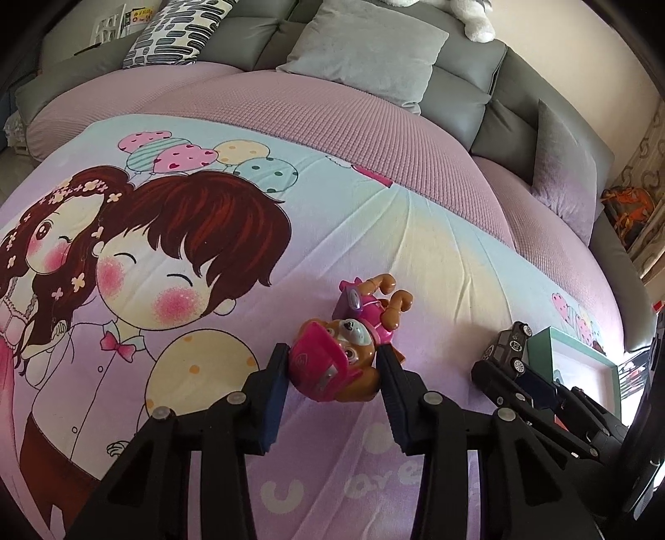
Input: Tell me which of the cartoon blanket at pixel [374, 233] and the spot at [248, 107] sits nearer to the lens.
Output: the cartoon blanket at pixel [374, 233]
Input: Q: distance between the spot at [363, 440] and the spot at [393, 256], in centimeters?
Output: 13.6 centimeters
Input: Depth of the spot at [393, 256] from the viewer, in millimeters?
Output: 197 millimeters
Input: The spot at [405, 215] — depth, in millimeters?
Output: 236 millimeters
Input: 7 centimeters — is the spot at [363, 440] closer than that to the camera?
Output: no
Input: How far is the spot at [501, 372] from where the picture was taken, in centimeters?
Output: 13.1 centimeters
